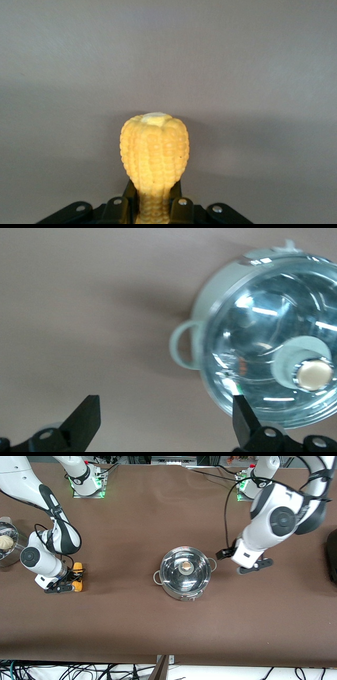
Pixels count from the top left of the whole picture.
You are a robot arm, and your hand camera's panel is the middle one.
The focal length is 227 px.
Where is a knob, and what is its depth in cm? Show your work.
Position in the image: (314, 374)
Edges: (292, 379), (332, 371)
Apparent size = √((332 − 292)² + (379 − 371)²) = 41 px
Actual size ≈ 4.2 cm
Distance from the camera = focal length × actual size ÷ apparent size = 227 × 4.2 ÷ 41 = 23.3 cm
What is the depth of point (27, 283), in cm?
38.9
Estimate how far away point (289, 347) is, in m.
0.25
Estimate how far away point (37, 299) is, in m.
0.40
